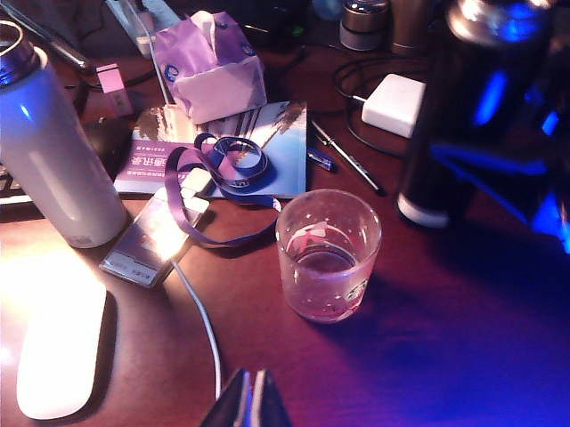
Input: In image coordinates where x increases rightward, what sign, positive or negative, does the horizontal displacement from the lanyard to the white power adapter have?
Output: positive
Input: If you numbered the white power adapter and the lanyard from right to left, which would get number 1: the white power adapter or the lanyard?
Output: the white power adapter
Input: If the image is revealed gradually from the bottom up, which of the lanyard or the cup appears first?
Output: the cup
